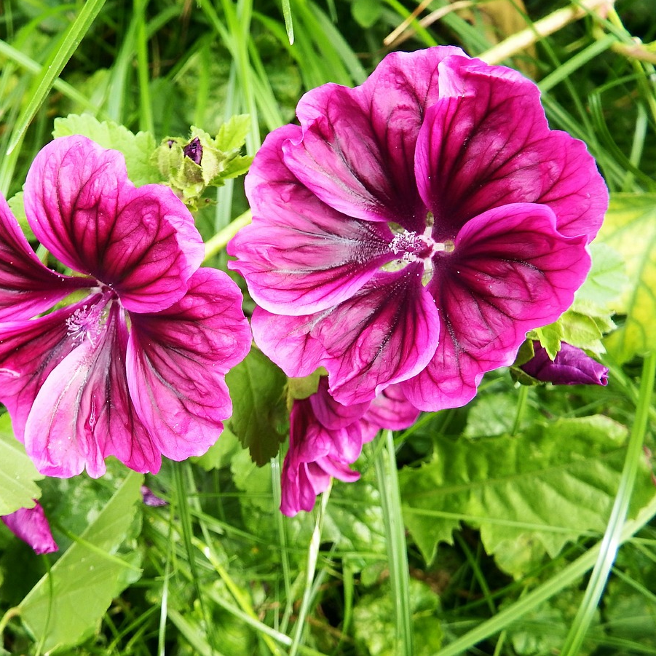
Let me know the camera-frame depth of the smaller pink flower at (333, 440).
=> 5.4 inches
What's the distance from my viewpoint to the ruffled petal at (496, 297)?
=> 4.6 inches
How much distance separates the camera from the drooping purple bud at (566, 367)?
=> 5.2 inches
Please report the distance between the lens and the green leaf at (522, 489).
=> 7.2 inches
